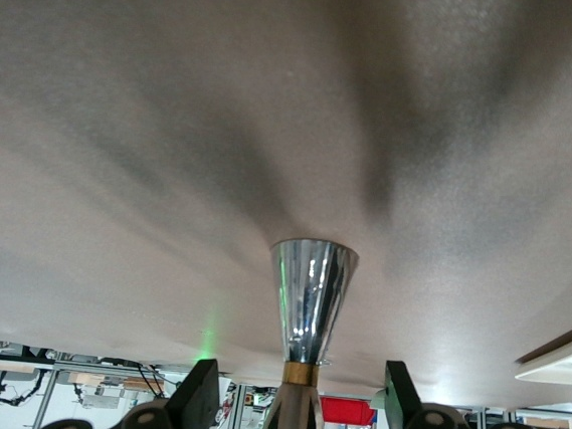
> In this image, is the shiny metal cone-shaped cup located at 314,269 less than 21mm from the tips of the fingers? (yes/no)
No.
